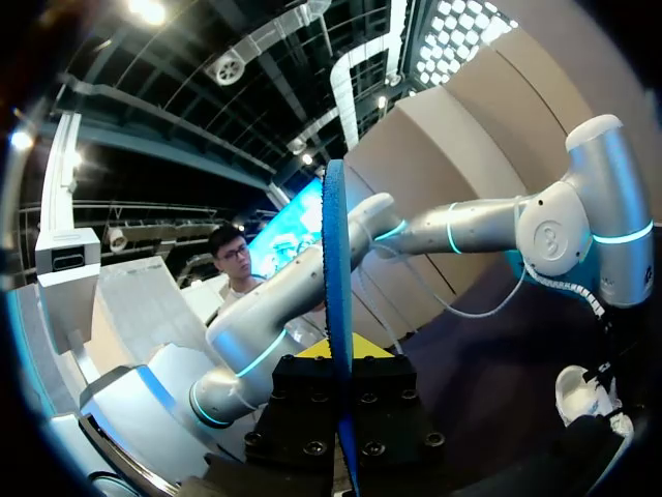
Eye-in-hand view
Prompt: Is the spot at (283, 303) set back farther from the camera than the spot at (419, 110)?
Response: no

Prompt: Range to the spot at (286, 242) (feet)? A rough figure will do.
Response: 6

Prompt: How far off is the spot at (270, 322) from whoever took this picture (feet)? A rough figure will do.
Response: 1

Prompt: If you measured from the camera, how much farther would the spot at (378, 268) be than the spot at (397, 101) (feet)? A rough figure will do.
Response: 2

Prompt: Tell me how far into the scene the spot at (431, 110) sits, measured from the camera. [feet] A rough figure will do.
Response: 5

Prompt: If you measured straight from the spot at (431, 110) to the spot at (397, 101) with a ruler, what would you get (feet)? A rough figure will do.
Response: 1

